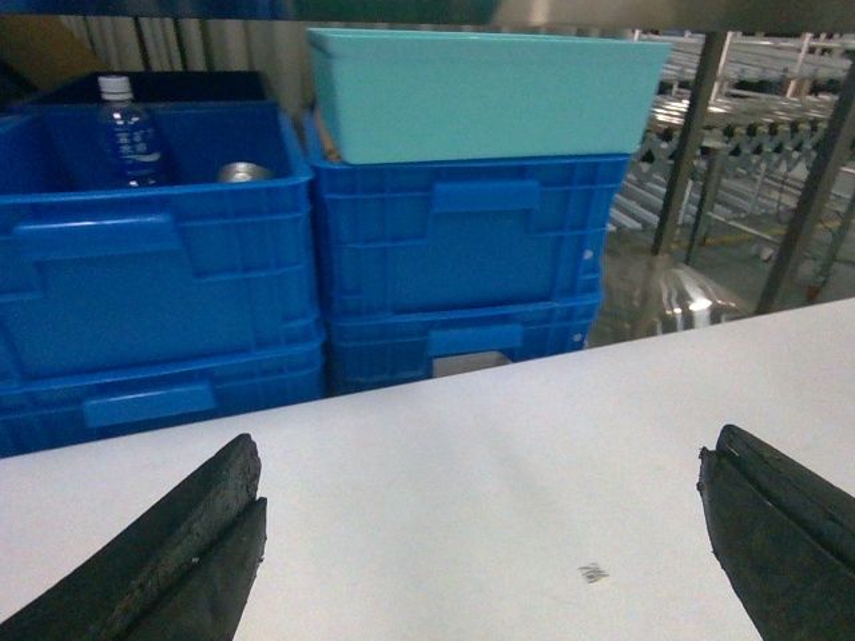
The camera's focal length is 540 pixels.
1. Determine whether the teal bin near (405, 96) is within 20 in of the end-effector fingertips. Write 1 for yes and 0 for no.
1
